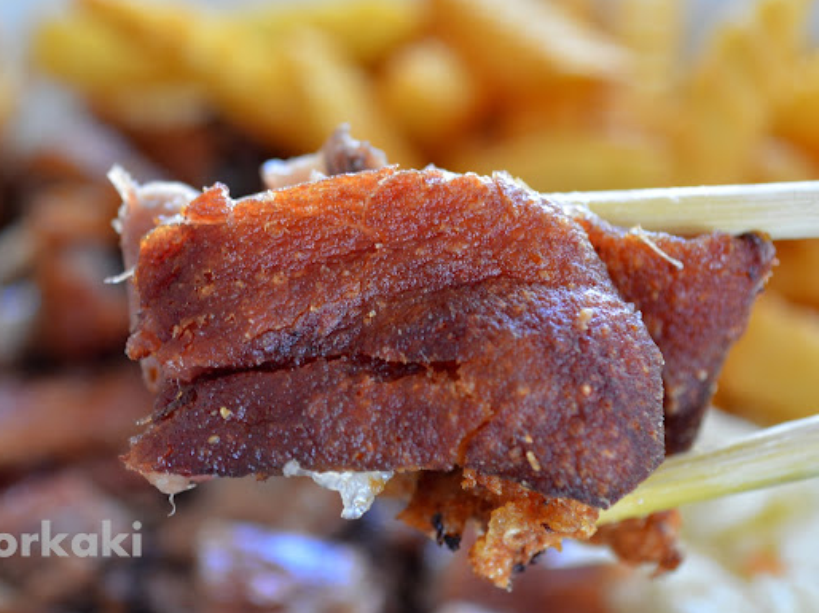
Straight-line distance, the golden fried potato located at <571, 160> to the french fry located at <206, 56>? About 0.06 m.
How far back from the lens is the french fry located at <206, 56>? About 0.24 m.
